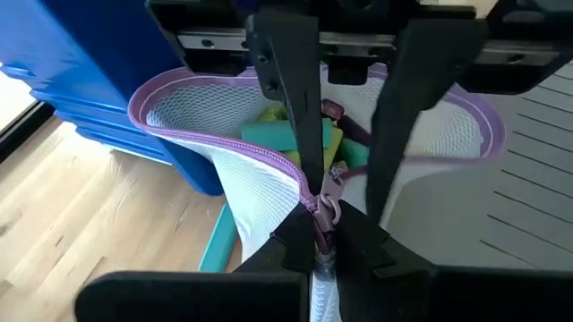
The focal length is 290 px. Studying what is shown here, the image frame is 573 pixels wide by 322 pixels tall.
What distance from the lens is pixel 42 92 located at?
29.0cm

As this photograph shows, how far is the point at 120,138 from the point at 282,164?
27.4 centimetres

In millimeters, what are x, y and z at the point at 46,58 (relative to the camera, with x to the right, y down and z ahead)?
(-174, -75, 206)

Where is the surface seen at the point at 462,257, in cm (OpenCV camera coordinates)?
(17.5, 9.5, 28.9)

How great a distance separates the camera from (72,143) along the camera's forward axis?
1.327 ft

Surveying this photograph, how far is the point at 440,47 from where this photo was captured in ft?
0.357

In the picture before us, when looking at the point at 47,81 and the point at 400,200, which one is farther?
the point at 400,200

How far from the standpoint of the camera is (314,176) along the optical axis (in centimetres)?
11.9

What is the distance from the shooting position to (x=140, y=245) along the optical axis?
320 millimetres

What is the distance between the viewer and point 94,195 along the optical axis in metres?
0.357

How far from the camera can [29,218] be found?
0.347 meters

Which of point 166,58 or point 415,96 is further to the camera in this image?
point 166,58

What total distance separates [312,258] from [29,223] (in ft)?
1.392

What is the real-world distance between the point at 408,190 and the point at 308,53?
0.869ft

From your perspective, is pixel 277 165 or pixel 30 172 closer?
pixel 277 165

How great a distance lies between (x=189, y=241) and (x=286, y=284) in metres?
0.313

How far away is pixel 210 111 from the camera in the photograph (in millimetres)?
193
